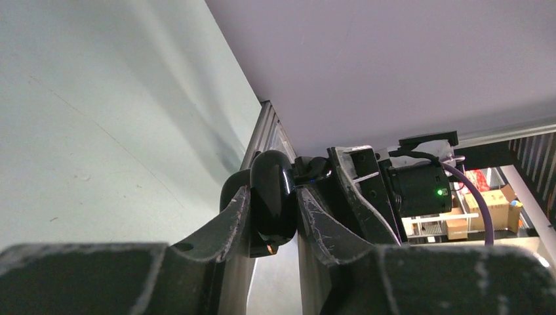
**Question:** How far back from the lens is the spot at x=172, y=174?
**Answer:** Approximately 0.45 m.

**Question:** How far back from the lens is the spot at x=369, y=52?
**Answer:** Approximately 0.72 m.

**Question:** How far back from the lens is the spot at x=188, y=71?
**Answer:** Approximately 0.54 m.

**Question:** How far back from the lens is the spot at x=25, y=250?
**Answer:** Approximately 0.03 m.

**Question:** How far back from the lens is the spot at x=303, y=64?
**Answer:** Approximately 0.77 m.

